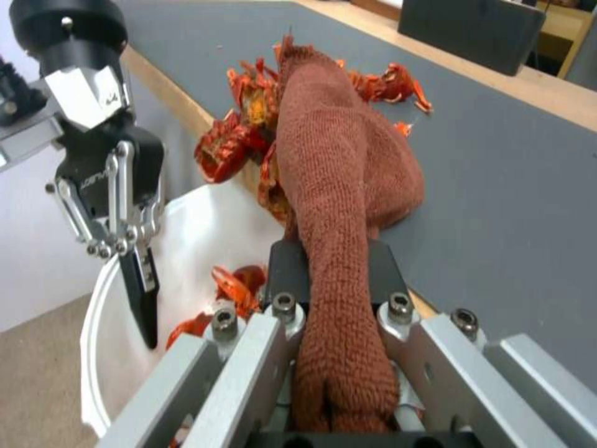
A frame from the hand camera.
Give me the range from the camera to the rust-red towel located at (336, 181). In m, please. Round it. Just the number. 0.11
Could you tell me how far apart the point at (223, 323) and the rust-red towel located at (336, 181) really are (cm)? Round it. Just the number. 6
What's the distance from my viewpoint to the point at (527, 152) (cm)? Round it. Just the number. 30
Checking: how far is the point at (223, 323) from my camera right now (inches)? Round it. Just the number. 3
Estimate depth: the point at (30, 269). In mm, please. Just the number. 908
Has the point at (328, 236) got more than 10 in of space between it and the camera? no
